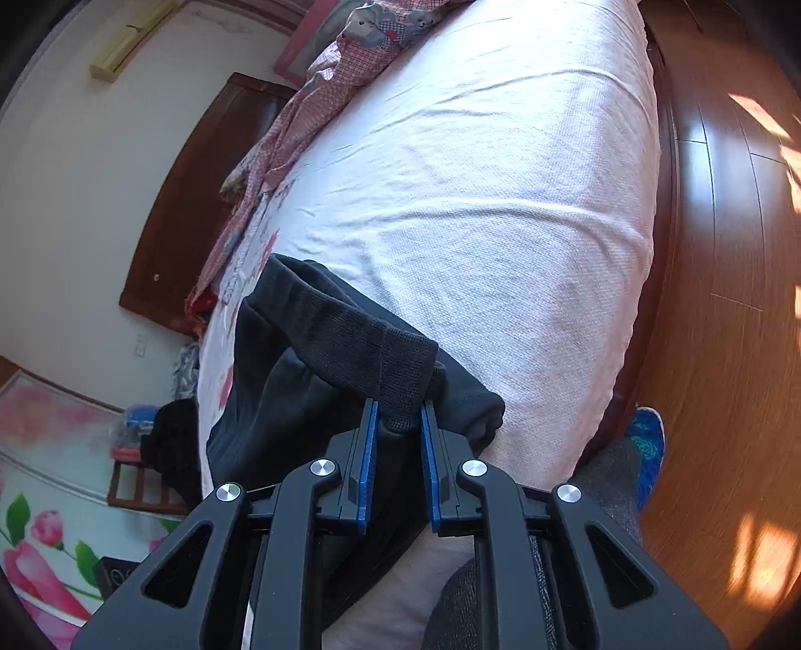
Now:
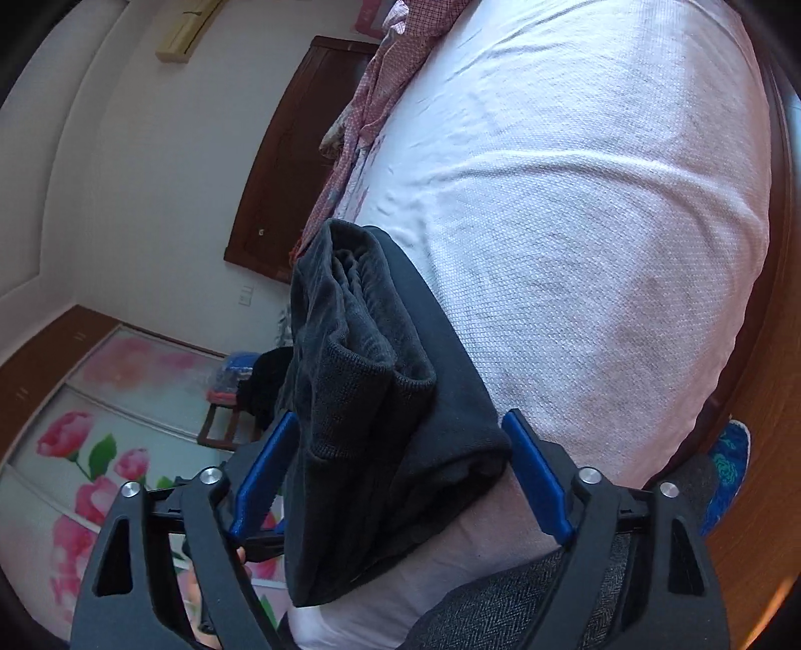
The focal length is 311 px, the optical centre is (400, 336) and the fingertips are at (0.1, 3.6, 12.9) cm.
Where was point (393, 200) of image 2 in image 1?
[320, 240]
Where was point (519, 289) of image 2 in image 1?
[475, 300]
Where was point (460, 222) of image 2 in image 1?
[409, 255]
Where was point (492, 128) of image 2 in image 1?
[434, 179]
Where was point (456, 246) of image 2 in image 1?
[408, 274]
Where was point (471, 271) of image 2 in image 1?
[428, 292]
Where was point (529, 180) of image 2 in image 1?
[475, 220]
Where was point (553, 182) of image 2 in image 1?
[495, 222]
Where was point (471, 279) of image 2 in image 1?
[429, 298]
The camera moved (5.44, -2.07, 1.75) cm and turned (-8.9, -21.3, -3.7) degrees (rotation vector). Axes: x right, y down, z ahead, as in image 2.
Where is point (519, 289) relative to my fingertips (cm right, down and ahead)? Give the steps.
Match in image 1: (475, 300)
Lens distortion: small
Corrected for the turn = (475, 300) rotated by (8.9, 21.3, 3.7) degrees = (627, 248)
Shift in x = 627 - 519 = 108 px
Pixels from centre = 627 - 400 = 227 px
Depth = (focal length * move right - pixels from centre * move ahead) / shift = (311 * 5.44 - 227 * 1.75) / 108 = (1691.84 - 397.25) / 108 = 1294.59 / 108 = 12.0 cm
Right of the camera: about 4.9 cm
Down from the camera: about -1.9 cm
Offset = (right, down, depth) - fingertips = (4.9, -1.9, 12.0) - (0.1, 3.6, 12.9) = (4.8, -5.5, -0.9) cm
Between the fingers? no
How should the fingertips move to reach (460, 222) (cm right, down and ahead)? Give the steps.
Match in image 1: (409, 255)
Lens distortion: small
Corrected for the turn = (409, 255) rotated by (8.9, 21.3, 3.7) degrees = (544, 195)
Shift in x = 544 - 460 = 84 px
Pixels from centre = 544 - 400 = 144 px
Depth = (focal length * move right - pixels from centre * move ahead) / shift = (311 * 5.44 - 144 * 1.75) / 84 = (1691.84 - 252) / 84 = 1439.84 / 84 = 17.1 cm
Right of the camera: about 3.5 cm
Down from the camera: about -6.7 cm
Offset = (right, down, depth) - fingertips = (3.5, -6.7, 17.1) - (0.1, 3.6, 12.9) = (3.4, -10.3, 4.2) cm
Between the fingers? no
